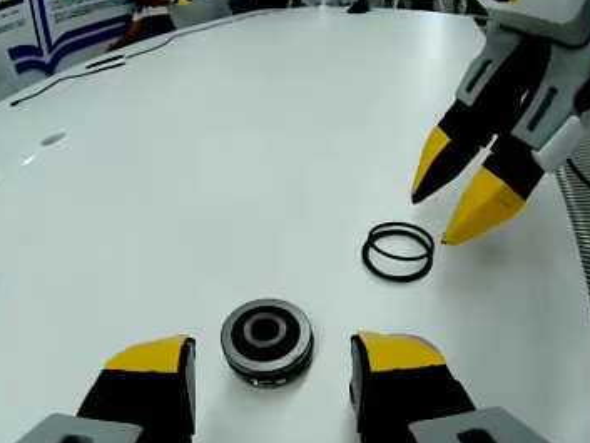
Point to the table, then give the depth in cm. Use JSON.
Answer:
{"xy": [228, 149], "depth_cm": 34.1}

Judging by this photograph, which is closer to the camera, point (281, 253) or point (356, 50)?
point (281, 253)

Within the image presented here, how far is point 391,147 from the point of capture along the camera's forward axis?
1.057ft

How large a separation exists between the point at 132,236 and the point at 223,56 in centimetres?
58.1

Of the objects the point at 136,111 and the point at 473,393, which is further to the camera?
the point at 136,111

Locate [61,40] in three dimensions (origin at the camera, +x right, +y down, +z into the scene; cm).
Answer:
(-153.1, -114.2, 171.6)

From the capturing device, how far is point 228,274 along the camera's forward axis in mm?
212

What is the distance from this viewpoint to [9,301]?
0.19m

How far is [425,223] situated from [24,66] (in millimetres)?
2362

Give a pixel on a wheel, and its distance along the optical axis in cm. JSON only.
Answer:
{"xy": [268, 341], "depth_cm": 15.2}

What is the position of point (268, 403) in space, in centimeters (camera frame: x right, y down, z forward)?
(-1.1, 8.5, 14.8)

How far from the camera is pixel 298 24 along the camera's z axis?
3.347 ft

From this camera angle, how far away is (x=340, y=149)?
326 millimetres

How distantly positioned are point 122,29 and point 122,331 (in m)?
2.73

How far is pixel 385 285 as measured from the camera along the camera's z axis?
0.20 m

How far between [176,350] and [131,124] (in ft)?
1.32

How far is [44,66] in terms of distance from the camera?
1.68m

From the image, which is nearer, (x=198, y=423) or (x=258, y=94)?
(x=198, y=423)

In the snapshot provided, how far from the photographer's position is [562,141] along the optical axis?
131 millimetres
